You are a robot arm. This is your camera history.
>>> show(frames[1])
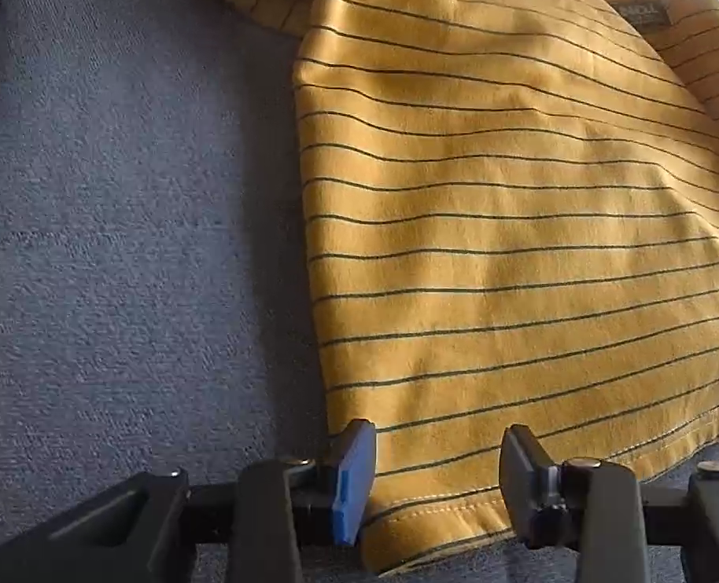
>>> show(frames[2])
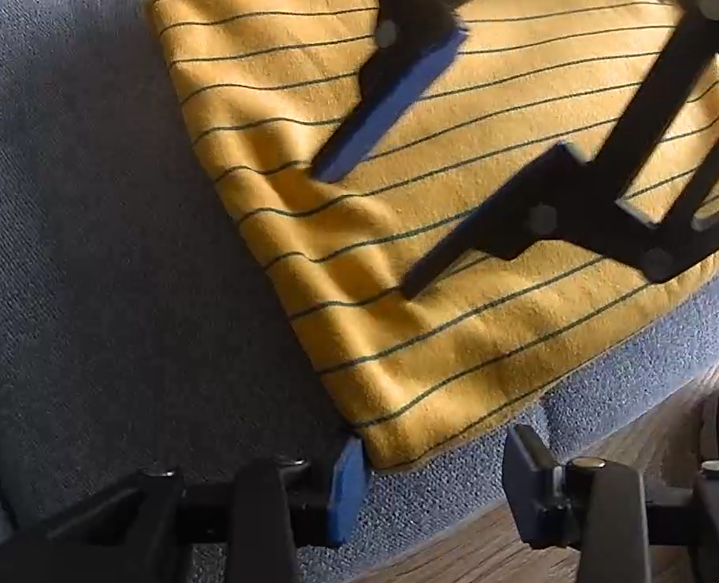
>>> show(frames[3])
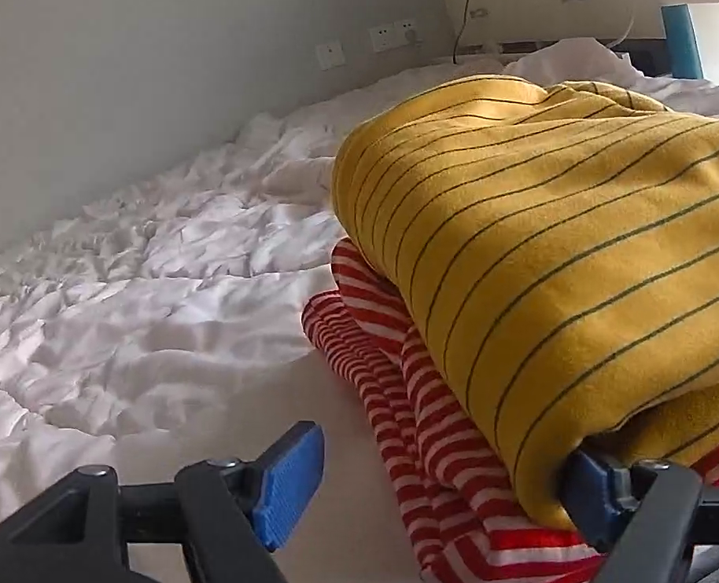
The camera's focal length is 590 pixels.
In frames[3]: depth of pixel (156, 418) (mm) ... 372
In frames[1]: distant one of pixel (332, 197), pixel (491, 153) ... pixel (491, 153)
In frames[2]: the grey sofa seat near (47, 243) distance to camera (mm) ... 188
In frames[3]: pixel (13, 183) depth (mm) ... 1787
